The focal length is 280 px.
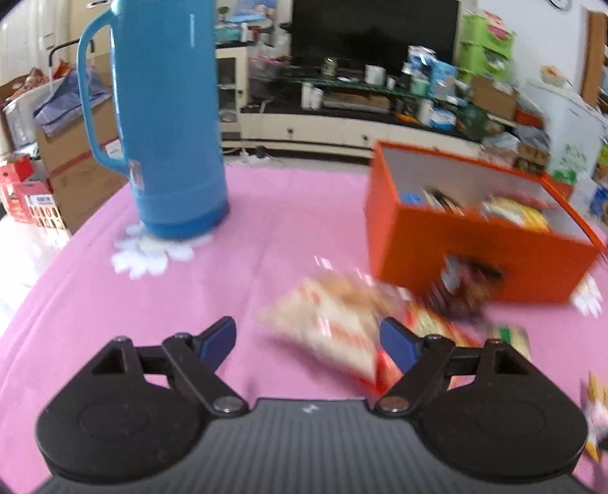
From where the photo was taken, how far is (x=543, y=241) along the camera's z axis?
0.658ft

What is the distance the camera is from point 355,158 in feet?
5.09

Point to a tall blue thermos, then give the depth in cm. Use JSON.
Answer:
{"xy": [167, 125], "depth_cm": 24.4}

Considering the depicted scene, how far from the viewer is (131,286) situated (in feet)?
0.85

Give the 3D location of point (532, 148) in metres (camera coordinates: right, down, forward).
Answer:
(1.356, -0.645, 1.264)

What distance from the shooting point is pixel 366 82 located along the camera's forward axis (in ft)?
4.37

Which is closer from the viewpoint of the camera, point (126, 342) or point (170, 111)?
point (126, 342)

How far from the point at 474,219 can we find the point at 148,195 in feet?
1.08

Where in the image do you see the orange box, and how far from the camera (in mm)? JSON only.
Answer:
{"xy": [475, 243], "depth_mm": 214}

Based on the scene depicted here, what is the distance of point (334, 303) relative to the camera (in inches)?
7.63

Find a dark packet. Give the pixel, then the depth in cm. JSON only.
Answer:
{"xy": [464, 285], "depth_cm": 21.6}

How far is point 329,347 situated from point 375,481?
0.15m

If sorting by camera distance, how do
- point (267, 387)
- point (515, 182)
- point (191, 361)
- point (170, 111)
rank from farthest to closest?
point (515, 182) → point (170, 111) → point (267, 387) → point (191, 361)

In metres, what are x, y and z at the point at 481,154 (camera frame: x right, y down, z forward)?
(0.987, -0.577, 1.375)

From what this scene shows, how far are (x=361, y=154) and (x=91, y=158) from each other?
4.472 feet

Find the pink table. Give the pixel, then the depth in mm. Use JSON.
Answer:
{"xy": [95, 304], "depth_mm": 233}

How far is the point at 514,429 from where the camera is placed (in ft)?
0.13

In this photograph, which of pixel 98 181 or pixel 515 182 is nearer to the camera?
pixel 515 182

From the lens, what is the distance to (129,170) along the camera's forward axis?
10.34 inches

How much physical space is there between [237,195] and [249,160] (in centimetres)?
112.8

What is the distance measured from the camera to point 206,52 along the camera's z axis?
233 mm

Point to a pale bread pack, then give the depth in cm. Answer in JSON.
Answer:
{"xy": [334, 322], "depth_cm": 18.4}
